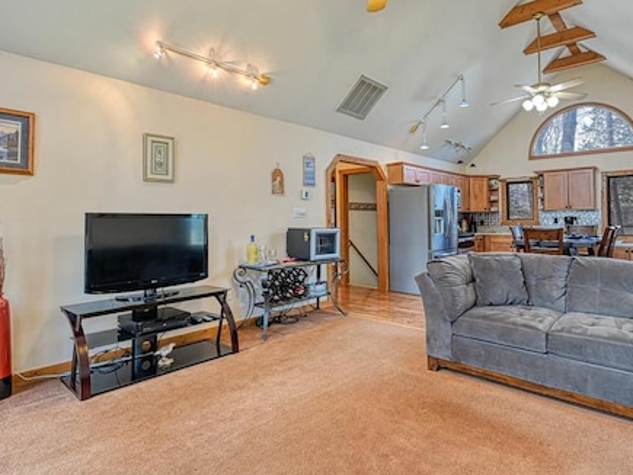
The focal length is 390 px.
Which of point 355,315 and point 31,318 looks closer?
point 31,318

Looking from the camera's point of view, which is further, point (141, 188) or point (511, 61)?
point (511, 61)

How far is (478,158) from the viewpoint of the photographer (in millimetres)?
8555

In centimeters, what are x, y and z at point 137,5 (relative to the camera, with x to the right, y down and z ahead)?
(-138, -181, 314)

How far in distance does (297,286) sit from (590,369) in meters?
3.11

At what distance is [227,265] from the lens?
449 cm

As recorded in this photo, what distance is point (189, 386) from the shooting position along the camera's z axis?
3.08m

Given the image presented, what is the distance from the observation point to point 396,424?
237 cm

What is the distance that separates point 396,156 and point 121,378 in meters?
5.30

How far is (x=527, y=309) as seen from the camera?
3.03m

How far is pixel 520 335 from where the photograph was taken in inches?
105

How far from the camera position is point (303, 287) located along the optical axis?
482cm

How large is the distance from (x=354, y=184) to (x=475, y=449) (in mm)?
5685

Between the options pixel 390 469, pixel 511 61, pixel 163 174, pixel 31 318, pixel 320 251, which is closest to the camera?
pixel 390 469

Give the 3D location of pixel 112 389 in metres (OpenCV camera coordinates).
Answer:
(-1.48, 1.12, 3.04)

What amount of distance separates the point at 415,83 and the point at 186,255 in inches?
152

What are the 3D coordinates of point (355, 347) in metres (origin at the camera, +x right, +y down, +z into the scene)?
(0.40, 1.06, 3.80)

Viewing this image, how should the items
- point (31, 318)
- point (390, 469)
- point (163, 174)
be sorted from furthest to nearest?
point (163, 174), point (31, 318), point (390, 469)

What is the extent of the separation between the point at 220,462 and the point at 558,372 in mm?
2167

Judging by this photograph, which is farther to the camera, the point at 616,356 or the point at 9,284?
the point at 9,284

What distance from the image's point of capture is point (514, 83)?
6.60 meters

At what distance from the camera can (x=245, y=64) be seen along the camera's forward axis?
400cm

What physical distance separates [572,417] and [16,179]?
4.30m
